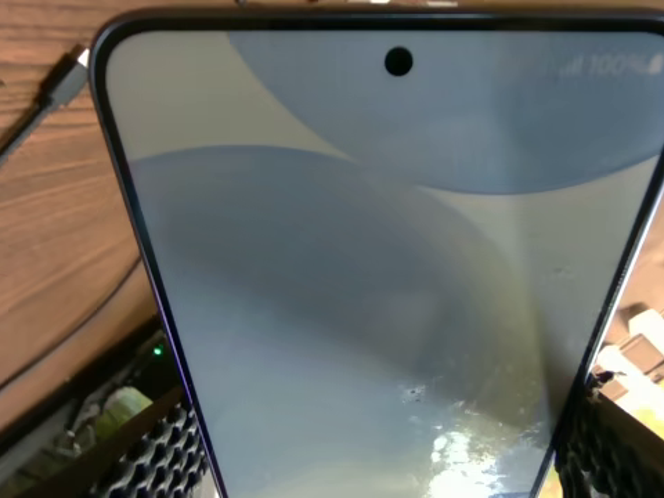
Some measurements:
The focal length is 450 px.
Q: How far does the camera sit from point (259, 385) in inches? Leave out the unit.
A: 3.4
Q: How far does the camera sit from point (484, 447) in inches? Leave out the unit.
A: 3.5
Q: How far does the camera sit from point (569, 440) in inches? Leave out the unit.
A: 3.4
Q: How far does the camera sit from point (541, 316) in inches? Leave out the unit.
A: 2.9
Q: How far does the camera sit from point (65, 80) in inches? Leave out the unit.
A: 8.3
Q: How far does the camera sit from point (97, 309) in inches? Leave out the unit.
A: 16.4
